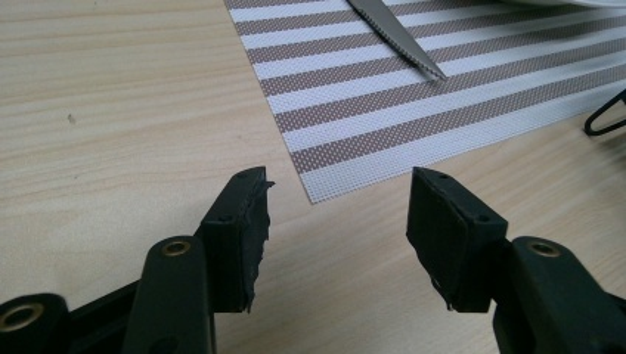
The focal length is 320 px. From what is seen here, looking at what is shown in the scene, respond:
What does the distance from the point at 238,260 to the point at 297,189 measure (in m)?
0.07

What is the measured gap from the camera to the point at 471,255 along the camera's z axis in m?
0.07

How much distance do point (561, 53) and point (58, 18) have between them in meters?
0.31

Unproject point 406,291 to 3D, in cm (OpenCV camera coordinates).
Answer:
(3.6, 4.4, 12.3)

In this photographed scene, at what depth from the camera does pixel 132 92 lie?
147 millimetres

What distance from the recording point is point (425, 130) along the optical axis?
0.545 ft

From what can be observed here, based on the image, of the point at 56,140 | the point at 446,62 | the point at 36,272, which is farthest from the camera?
the point at 446,62

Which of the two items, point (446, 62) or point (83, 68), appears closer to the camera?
point (83, 68)

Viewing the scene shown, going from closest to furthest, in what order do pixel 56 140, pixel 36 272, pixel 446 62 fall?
pixel 36 272 → pixel 56 140 → pixel 446 62

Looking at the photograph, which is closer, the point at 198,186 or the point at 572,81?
the point at 198,186

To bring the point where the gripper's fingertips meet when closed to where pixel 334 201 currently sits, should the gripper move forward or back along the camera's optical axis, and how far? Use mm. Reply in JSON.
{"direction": "forward", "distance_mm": 24}

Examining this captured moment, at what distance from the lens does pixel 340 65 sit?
17.9 centimetres

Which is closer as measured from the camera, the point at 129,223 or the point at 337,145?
the point at 129,223

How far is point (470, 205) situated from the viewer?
0.252 ft

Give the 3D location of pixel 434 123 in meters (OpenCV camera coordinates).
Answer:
(0.065, -0.029, 0.170)

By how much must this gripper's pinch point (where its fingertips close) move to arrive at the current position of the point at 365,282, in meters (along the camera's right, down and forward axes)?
(0.011, 0.033, 0.010)

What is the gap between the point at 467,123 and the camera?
174 millimetres

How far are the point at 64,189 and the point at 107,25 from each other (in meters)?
0.09

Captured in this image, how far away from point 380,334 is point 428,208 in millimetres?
55

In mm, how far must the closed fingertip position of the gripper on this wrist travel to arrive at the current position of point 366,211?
29

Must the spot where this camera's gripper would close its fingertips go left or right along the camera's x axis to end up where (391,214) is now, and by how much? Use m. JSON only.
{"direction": "right", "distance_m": 0.025}

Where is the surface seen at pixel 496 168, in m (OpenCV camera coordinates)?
(0.093, -0.004, 0.161)

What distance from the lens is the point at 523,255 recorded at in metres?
0.07

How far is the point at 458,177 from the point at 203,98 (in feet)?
0.42

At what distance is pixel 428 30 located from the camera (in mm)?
209

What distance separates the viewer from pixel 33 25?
0.511 ft
